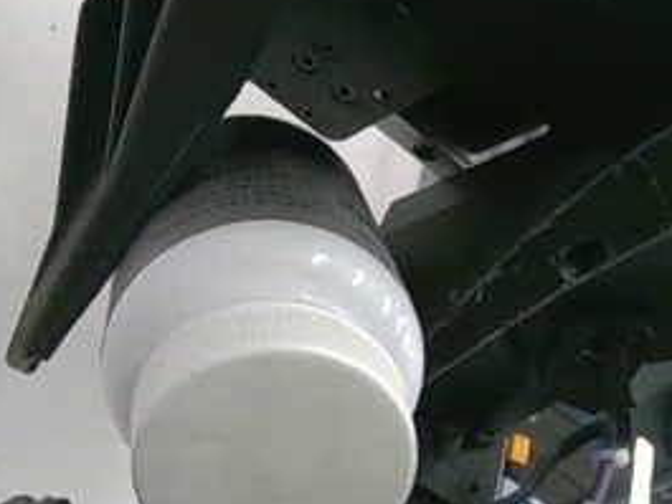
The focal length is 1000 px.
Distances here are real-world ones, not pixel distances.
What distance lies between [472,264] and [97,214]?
0.065 m

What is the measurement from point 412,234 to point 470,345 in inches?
1.28

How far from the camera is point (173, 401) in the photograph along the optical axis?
0.411ft

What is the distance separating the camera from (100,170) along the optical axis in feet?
0.590

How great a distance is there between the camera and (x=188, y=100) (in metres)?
0.158

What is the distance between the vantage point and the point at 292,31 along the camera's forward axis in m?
0.198

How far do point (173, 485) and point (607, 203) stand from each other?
0.286ft

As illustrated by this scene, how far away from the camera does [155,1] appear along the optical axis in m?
0.181

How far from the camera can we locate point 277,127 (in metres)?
0.198

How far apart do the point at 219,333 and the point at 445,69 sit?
85mm

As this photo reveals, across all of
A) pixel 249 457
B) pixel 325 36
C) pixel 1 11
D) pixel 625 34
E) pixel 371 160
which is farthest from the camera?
pixel 371 160

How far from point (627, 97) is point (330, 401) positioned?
8.2 centimetres

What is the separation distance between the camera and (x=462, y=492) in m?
0.416

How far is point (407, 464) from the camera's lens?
134 mm

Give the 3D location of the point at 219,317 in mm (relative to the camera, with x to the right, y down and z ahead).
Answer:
(-15, 9, 131)

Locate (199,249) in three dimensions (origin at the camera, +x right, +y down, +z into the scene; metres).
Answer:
(-0.020, 0.000, 0.145)

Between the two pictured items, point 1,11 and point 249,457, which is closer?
point 249,457

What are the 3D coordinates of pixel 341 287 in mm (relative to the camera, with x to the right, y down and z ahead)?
(1, 5, 145)

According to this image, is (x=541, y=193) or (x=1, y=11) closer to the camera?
(x=541, y=193)

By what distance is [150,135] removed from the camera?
160mm

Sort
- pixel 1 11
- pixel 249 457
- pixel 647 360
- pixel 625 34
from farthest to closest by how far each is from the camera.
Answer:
pixel 1 11 > pixel 647 360 > pixel 625 34 > pixel 249 457
